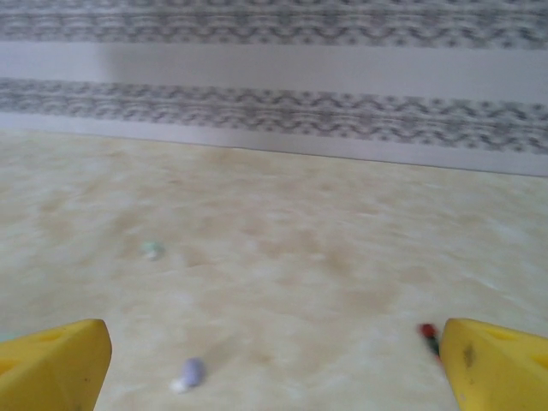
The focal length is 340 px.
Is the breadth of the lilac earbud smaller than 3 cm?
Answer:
yep
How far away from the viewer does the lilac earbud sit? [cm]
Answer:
27.9 cm
